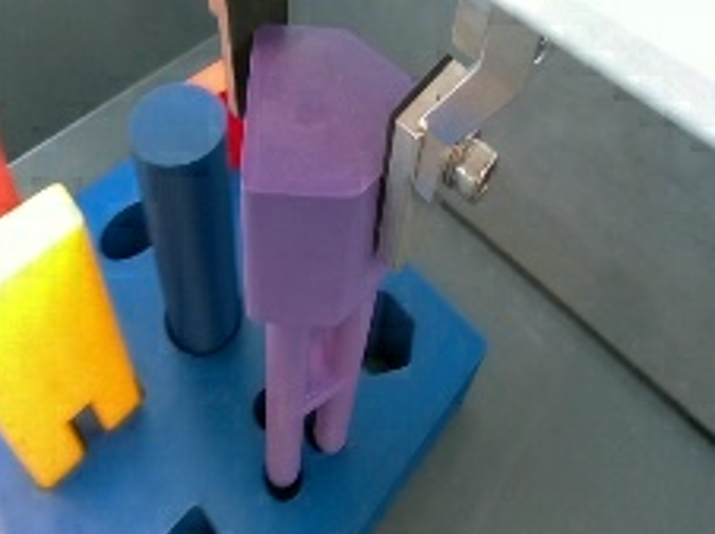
Of the yellow block at (20,311) and the blue cylinder at (175,131), which has the smaller depth?
the yellow block

For a two-finger grasp, how wide is the blue cylinder at (175,131)?
around 35 mm

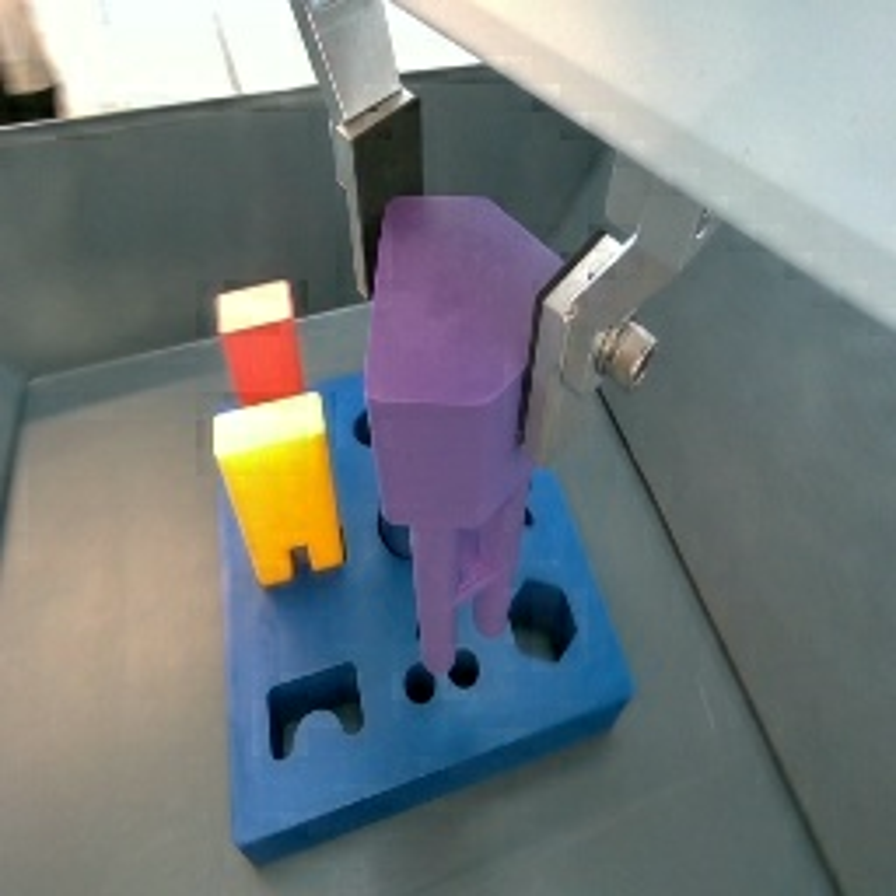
Of the yellow block at (274,456) and the large thick square blue board at (295,649), which has the smaller depth?
the yellow block

For a two-finger grasp, how wide is the yellow block at (274,456)?
around 52 mm

